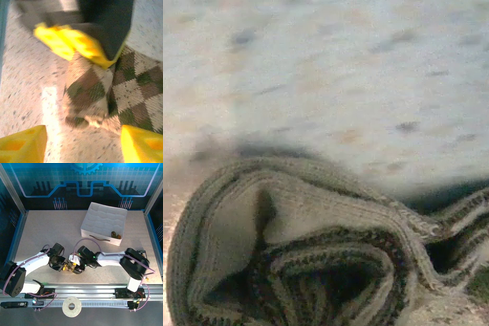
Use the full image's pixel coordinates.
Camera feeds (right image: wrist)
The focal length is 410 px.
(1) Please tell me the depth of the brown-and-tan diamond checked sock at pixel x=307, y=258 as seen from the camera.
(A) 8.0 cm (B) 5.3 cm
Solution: A
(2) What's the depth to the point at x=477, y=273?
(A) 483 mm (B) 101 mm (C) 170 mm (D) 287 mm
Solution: B
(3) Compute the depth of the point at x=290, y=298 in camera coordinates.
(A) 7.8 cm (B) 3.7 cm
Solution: A
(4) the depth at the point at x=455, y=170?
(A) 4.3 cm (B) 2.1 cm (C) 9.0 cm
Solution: C
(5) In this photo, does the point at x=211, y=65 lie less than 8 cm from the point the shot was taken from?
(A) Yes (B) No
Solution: A
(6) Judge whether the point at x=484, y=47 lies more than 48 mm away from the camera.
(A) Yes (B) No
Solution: A
